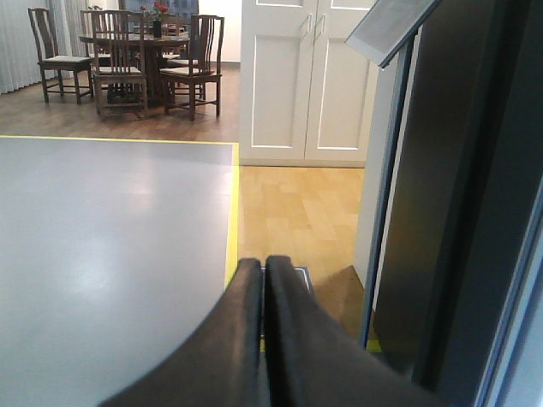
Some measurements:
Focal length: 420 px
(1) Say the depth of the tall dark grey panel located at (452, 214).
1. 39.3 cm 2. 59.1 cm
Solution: 1
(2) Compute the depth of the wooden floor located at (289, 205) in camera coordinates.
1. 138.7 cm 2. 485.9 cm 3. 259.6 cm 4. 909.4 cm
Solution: 3
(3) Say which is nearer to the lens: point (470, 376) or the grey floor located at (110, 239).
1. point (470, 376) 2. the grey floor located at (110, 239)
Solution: 1
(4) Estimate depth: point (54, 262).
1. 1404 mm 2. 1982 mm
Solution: 2
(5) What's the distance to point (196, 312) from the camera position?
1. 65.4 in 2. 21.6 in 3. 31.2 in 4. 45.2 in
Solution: 1
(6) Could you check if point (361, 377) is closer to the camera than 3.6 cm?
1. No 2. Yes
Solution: 1
